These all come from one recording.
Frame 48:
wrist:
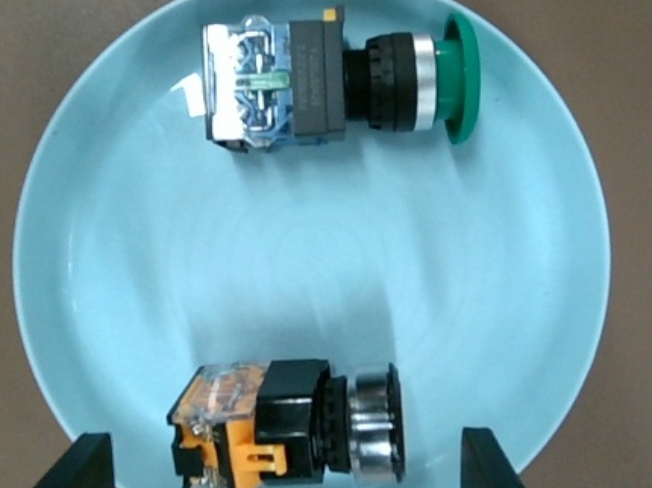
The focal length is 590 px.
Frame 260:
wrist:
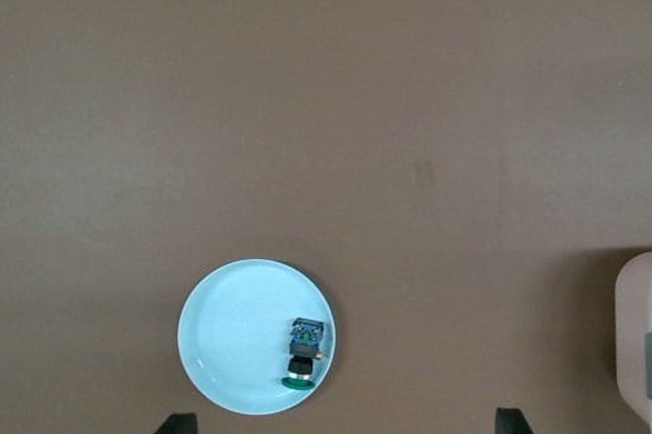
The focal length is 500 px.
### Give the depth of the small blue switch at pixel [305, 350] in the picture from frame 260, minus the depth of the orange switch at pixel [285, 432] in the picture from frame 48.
0.410 metres.

